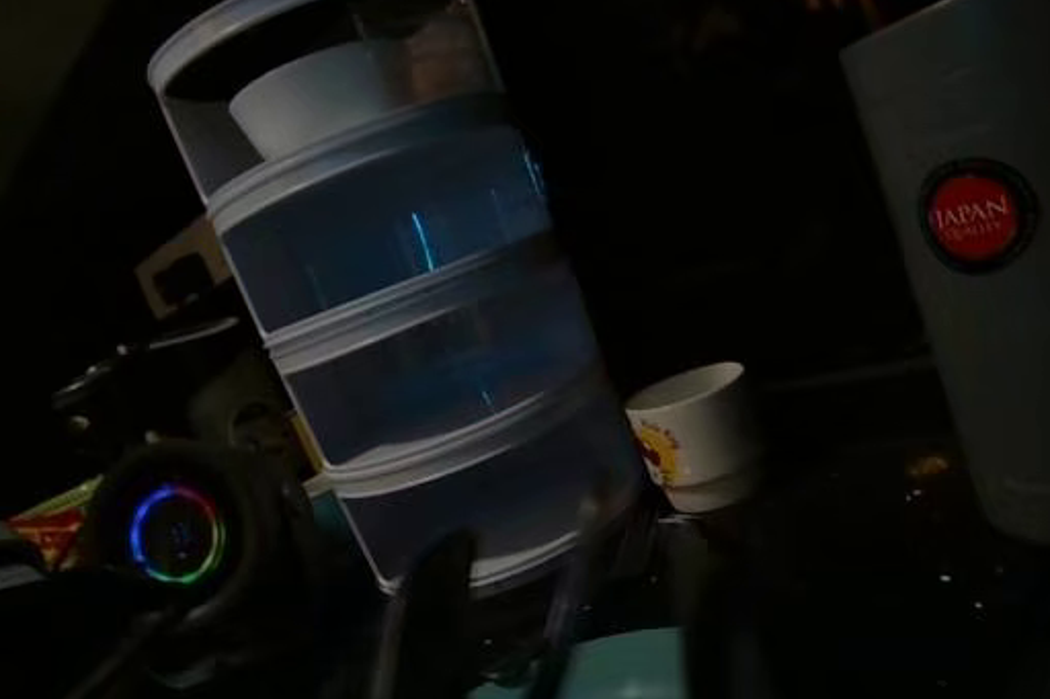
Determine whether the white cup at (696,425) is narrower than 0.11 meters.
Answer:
Yes.
